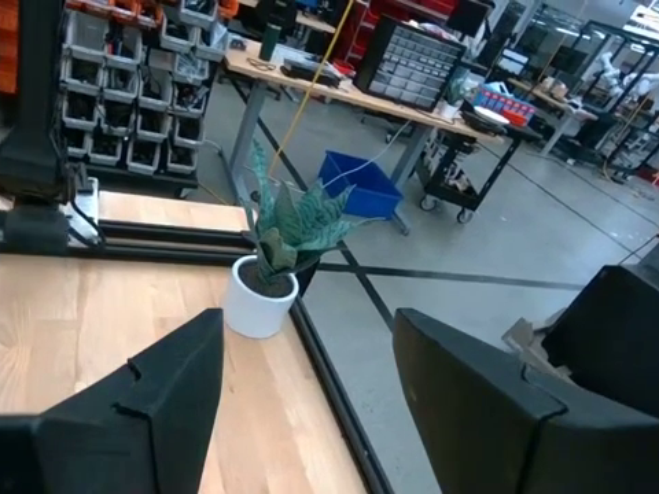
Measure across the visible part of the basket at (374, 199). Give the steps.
Real span ≈ 59.5 cm
Opposite edges: (318, 173), (400, 201)
Span in the image = sqrt((400 - 318)^2 + (201 - 173)^2) = 87 px
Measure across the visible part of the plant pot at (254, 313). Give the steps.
Real span ≈ 8.7 cm
Opposite edges: (228, 285), (286, 313)
Span in the image = sqrt((286 - 228)^2 + (313 - 285)^2) = 64 px
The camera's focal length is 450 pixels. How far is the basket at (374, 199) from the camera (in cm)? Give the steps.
Depth = focal length * real span / span in the image = 450 * 59.5 / 87 = 307.8 cm
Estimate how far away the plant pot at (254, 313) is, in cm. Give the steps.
Depth = focal length * real span / span in the image = 450 * 8.7 / 64 = 61.2 cm
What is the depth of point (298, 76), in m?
2.245
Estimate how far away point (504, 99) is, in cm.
285.9
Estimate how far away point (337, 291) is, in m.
2.220
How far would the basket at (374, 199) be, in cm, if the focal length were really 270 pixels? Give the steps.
Depth = focal length * real span / span in the image = 270 * 59.5 / 87 = 184.7 cm
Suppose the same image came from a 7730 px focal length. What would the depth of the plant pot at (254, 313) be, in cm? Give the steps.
Depth = focal length * real span / span in the image = 7730 * 8.7 / 64 = 1050.8 cm
